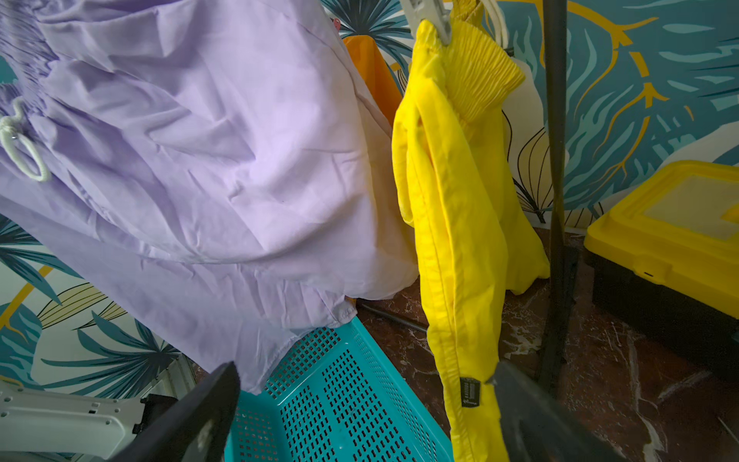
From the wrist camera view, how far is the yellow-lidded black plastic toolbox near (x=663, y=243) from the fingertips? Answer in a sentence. The yellow-lidded black plastic toolbox is located 39.2 cm from the end effector's fingertips.
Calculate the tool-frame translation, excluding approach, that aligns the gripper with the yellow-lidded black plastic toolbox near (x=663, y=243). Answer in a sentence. The in-plane displacement from the gripper axis to the yellow-lidded black plastic toolbox near (x=663, y=243) amounts to 33.6 cm right and 5.7 cm down.
